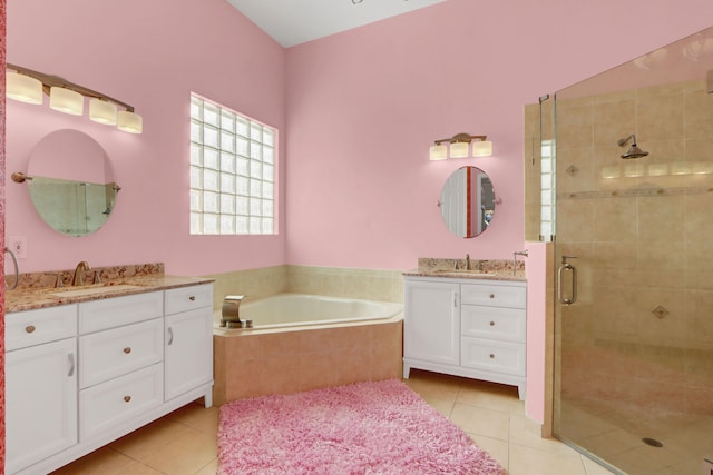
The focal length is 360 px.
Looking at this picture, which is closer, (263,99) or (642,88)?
(642,88)

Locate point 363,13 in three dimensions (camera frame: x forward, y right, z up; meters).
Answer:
(3.42, 0.07, 2.11)

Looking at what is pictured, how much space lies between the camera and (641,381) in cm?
210

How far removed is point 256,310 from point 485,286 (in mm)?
1990

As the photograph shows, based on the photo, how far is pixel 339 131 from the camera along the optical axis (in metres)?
3.71

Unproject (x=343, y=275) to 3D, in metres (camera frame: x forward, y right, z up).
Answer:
(3.69, -0.13, -0.39)

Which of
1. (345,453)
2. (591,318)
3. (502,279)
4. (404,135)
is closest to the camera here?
(345,453)

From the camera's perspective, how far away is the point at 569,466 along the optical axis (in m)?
1.80

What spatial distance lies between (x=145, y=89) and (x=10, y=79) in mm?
876

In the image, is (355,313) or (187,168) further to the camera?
(355,313)

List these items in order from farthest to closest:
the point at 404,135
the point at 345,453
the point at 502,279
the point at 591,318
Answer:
1. the point at 404,135
2. the point at 502,279
3. the point at 591,318
4. the point at 345,453

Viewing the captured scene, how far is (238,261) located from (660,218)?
314 cm

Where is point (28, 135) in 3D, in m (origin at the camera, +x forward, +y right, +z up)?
(1.96, -1.78, 0.55)

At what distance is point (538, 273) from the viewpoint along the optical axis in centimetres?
215

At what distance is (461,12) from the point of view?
10.5ft

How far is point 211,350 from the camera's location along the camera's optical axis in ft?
7.72

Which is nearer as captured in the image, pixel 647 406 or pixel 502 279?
pixel 647 406

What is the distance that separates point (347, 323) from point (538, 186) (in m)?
1.76

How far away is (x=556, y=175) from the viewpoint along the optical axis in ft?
7.29

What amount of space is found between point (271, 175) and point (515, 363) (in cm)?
290

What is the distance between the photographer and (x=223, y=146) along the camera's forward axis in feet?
10.8

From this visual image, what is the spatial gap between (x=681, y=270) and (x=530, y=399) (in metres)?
1.13

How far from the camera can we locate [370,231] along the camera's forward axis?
11.8 feet
